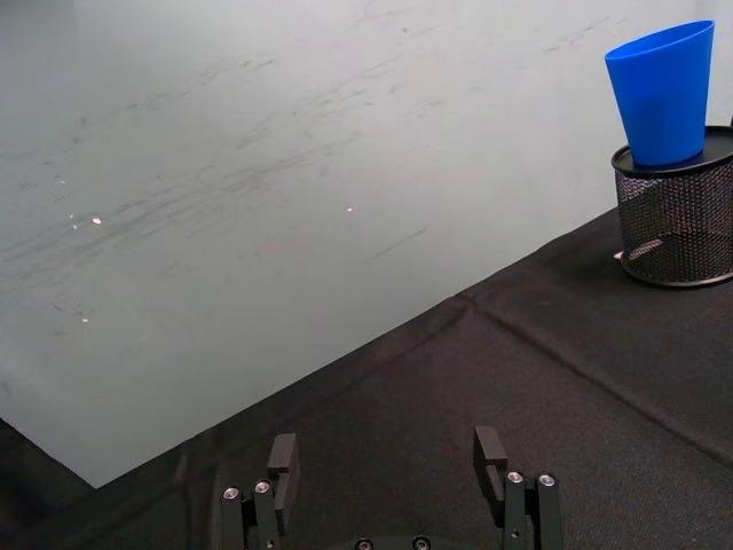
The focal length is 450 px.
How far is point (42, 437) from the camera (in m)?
0.640
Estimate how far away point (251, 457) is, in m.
0.353
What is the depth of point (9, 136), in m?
0.531
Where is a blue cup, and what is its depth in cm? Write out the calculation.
Pixel: (665, 92)
Opposite edges: (656, 30), (691, 160)
Size in the image = sqrt((691 - 656)^2 + (160 - 30)^2) = 135 px
Actual size: about 9.6 cm
Depth = focal length * actual size / size in the image = 450 * 9.6 / 135 = 32.0 cm
